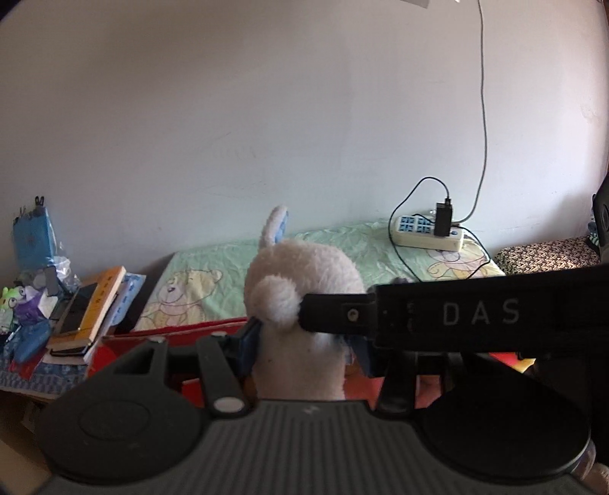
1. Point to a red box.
(x=190, y=329)
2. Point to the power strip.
(x=430, y=232)
